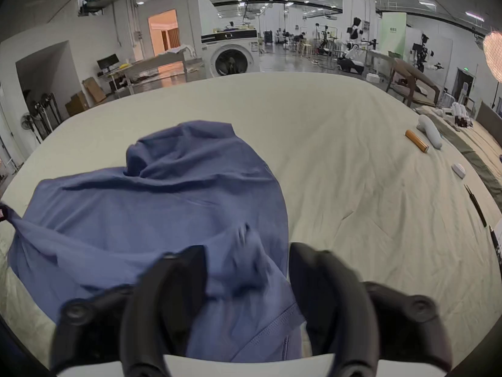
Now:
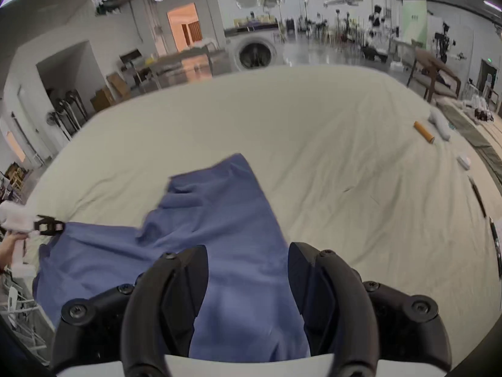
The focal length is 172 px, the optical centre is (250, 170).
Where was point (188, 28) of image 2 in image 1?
[168, 35]
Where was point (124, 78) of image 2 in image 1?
[100, 84]
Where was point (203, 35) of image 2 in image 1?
[181, 43]
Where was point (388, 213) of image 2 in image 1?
[396, 239]
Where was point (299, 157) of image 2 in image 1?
[283, 174]
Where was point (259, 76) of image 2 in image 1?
[234, 81]
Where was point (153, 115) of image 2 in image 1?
[116, 121]
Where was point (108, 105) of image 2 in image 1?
[82, 110]
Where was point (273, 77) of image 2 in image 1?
[250, 83]
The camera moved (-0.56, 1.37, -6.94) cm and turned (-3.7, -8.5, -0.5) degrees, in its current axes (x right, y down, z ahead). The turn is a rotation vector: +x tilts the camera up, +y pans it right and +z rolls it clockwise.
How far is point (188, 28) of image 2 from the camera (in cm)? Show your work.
Match in image 1: (168, 35)
Lens distortion: too large to triangulate
Estimated depth ≈ 480.4 cm
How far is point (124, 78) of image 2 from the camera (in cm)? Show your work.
Match in image 1: (100, 84)
Lens distortion: too large to triangulate
Estimated depth ≈ 421.2 cm
